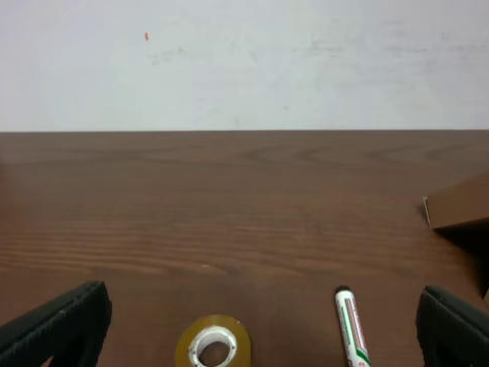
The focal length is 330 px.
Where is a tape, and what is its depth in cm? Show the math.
Pixel: (215, 327)
Endpoints: (178, 341), (250, 341)
Size in pixels = 250 − 178 = 72 px
True size ≈ 5.3 cm
Depth = focal length × true size ÷ size in pixels = 330 × 5.3 ÷ 72 = 24.3 cm
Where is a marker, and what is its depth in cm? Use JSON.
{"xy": [344, 299], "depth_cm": 27.5}
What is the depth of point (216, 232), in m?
0.374
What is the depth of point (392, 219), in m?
0.388
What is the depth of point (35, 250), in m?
0.355
